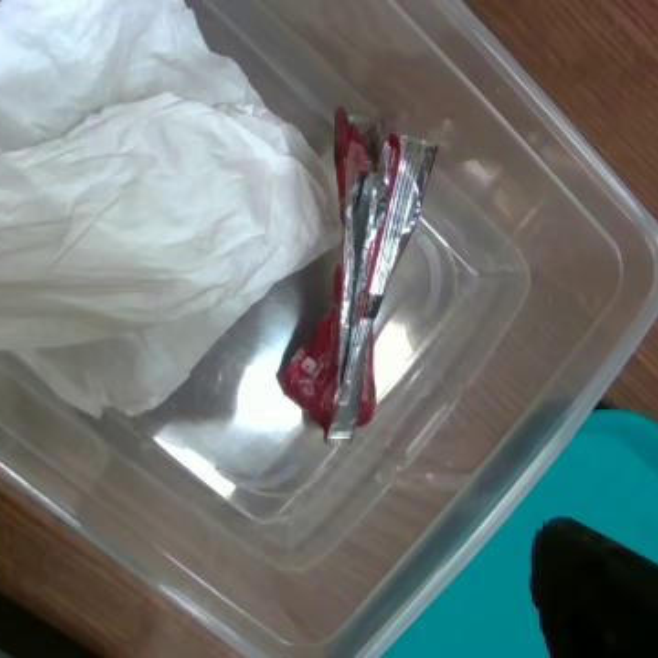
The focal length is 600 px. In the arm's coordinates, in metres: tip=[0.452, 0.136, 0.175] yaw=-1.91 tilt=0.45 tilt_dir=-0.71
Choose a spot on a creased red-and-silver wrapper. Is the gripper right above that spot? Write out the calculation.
Creased red-and-silver wrapper: pixel (382, 158)
Going straight down, the gripper lands at: (185, 390)
Error right in the picture ≈ 0.060 m
Error up in the picture ≈ 0.088 m
Picture right, in the arm's axes = (cos(yaw), sin(yaw)) = (cos(-1.91), sin(-1.91)) = (-0.333, -0.943)
Picture up, in the arm's axes = (-sin(yaw), cos(yaw)) = (0.943, -0.333)
Move = error right × picture right + error up × picture up = 0.060 × (-0.333, -0.943) + 0.088 × (0.943, -0.333) = (0.063, -0.086) m
Goal = tip + move = (0.452, 0.136) + (0.063, -0.086) = (0.515, 0.050) m
Distance to move = √(0.063² + (-0.086)²) = 0.107 m
Lined up (within 0.02 m)? 0.107 ≥ 0.02, so no
